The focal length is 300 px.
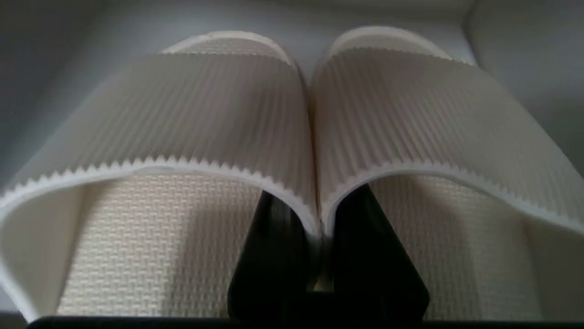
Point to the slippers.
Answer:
[182,119]

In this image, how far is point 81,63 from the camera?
0.641 feet
